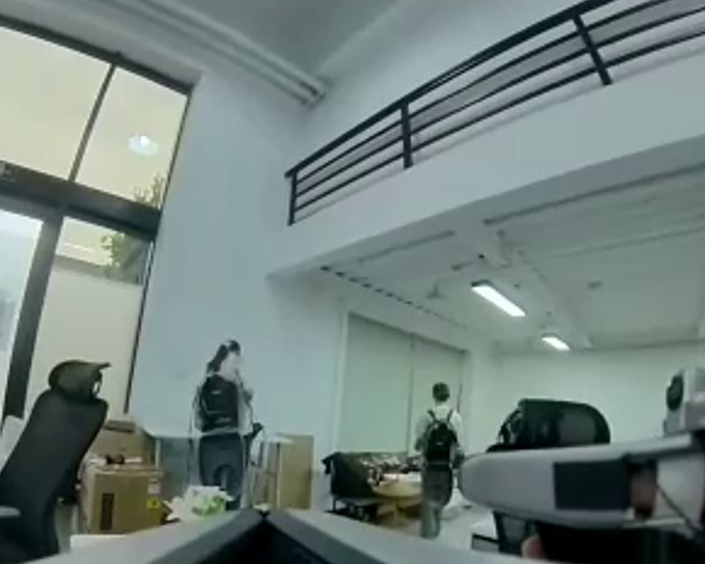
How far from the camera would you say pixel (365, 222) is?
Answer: 2.92 metres.
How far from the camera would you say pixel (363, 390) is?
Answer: 4.28 metres.
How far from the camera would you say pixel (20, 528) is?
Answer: 0.70 metres.
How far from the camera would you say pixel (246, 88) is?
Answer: 3.79 metres.
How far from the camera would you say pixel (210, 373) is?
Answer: 2.26 metres.
